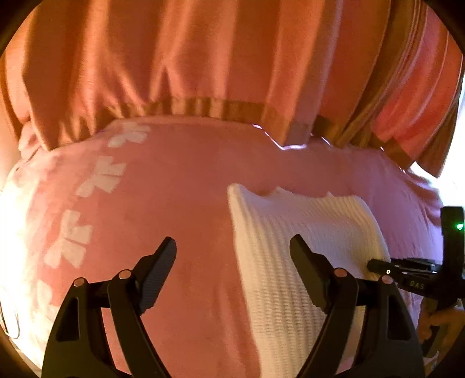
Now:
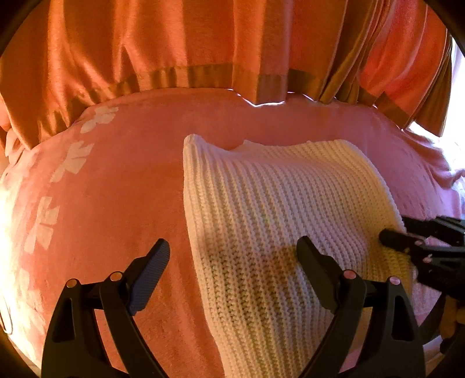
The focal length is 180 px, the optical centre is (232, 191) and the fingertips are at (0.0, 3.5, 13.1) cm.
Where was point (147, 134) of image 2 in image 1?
[186, 165]
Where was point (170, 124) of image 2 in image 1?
[207, 157]
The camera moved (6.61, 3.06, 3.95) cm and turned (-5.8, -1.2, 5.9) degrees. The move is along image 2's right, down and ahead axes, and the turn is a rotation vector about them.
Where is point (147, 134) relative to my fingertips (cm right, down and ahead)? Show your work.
In image 1: (186, 165)
Lens distortion: too large to triangulate
Depth by eye ≈ 28.9 cm
Right of the camera ≈ -15.4 cm
Down from the camera ≈ -10.3 cm
From the fingertips = (right, down, depth) - fingertips = (-15.4, -10.3, 28.9) - (0.0, 3.5, 13.1) = (-15.4, -13.8, 15.8) cm
Between the fingers? no
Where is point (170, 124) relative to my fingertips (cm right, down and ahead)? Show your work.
In image 1: (207, 157)
Lens distortion: too large to triangulate
Depth by eye ≈ 30.7 cm
Right of the camera ≈ -11.7 cm
Down from the camera ≈ -12.7 cm
From the fingertips = (right, down, depth) - fingertips = (-11.7, -12.7, 30.7) - (0.0, 3.5, 13.1) = (-11.7, -16.2, 17.6) cm
Between the fingers? no
